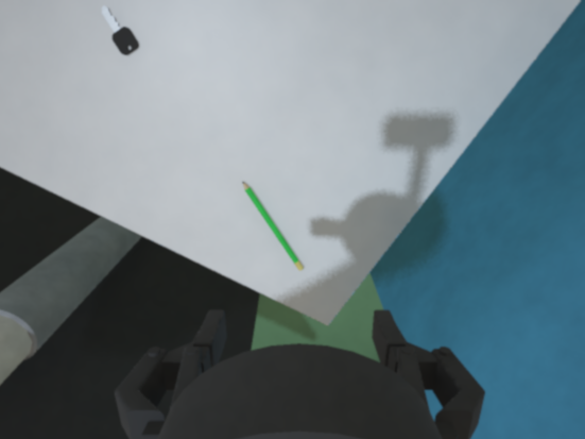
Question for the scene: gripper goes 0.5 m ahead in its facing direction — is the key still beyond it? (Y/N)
N.
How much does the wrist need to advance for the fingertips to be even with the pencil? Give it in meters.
Approx. 0.260 m.
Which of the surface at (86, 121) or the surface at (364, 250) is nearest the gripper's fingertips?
I'd say the surface at (364, 250).
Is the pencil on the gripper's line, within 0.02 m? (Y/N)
N.
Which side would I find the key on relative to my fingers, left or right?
It's left for the key.
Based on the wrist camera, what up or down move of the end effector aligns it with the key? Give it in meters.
Move 0.170 m up.
